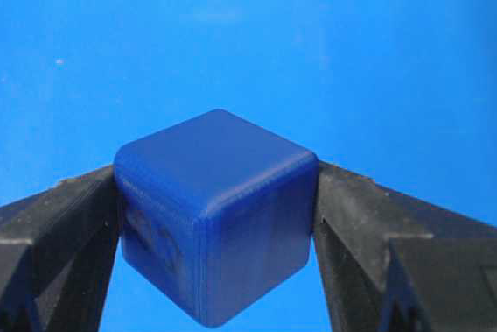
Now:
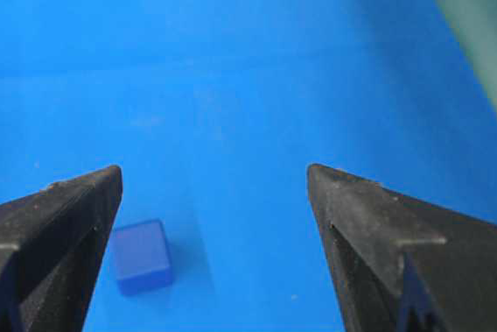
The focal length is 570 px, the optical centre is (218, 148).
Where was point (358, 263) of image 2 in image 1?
on the gripper
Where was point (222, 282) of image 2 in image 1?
[314, 289]
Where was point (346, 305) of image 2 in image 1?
on the gripper
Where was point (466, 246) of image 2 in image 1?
on the gripper
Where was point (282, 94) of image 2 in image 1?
[427, 15]
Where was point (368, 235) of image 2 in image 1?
on the gripper
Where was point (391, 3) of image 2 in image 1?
out of view
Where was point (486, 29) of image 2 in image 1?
out of view
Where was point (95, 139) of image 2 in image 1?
[155, 49]
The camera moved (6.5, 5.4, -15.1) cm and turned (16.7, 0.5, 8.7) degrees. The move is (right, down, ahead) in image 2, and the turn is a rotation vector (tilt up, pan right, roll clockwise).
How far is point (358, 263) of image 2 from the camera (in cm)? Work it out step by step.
In image 1: it moves with the camera, so can't triangulate
Depth ≈ 12.7 cm
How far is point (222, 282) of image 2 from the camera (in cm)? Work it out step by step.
In image 1: (314, 289)
Lens distortion: small
Without the rotation = (314, 289) rotated by (-16.7, -0.5, -8.7) degrees = (357, 465)
Disparity in y = 465 - 282 = 183 px
Pixels from centre = 465 - 148 = 317 px
Depth = (focal length * move down - pixels from centre * move ahead) / disparity = (570 * 5.4 - 317 * (-15.1)) / 183 = (3078 - (-4786.7)) / 183 = 7864.7 / 183 = 43.0 cm
